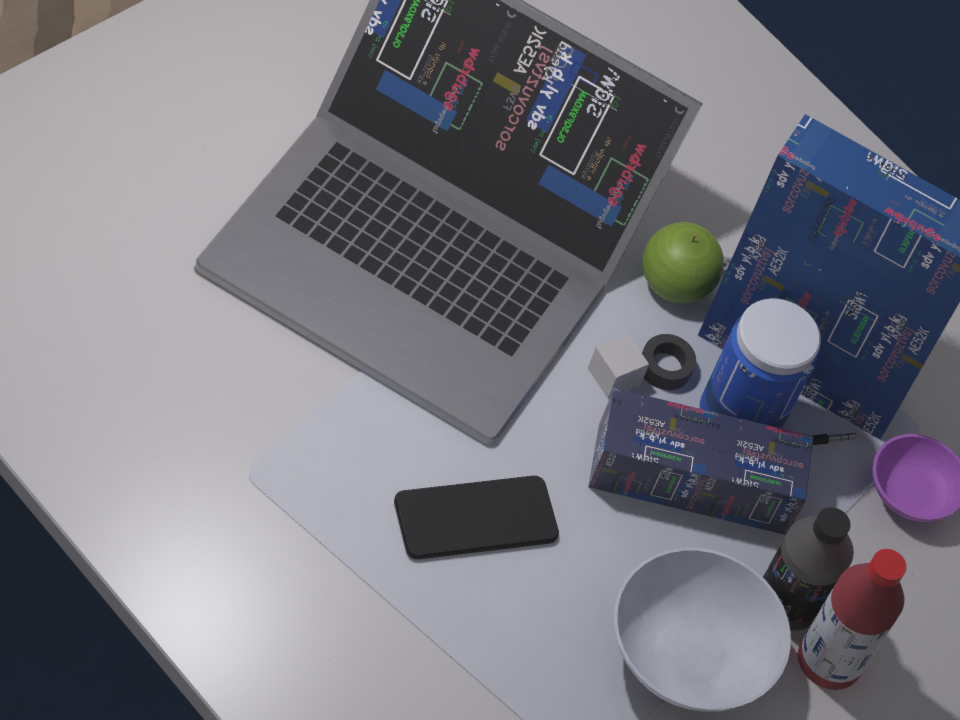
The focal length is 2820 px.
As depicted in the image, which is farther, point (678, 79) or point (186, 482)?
point (678, 79)

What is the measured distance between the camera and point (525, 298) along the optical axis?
266.5 cm

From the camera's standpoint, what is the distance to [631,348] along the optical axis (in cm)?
262.6

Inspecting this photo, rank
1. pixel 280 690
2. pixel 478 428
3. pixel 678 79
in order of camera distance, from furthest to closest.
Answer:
pixel 678 79 → pixel 478 428 → pixel 280 690

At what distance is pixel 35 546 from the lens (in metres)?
3.308

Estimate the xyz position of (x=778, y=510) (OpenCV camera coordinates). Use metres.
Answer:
(0.271, 0.137, 2.556)

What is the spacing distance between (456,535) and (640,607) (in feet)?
0.577

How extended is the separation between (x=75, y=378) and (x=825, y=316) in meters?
0.685

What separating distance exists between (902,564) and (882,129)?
5.269 feet

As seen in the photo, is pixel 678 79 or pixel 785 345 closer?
pixel 785 345

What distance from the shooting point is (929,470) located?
265.0 cm

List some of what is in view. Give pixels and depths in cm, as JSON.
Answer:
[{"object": "jar", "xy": [764, 363], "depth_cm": 251.6}]

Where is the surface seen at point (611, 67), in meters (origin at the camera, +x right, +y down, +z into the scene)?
(0.123, -0.273, 2.629)

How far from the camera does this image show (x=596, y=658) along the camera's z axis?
2.483 metres

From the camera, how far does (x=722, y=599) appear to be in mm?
2520

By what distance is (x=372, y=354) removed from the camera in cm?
260.0

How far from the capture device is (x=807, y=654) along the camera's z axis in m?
2.497

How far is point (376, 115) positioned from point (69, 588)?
0.847 meters
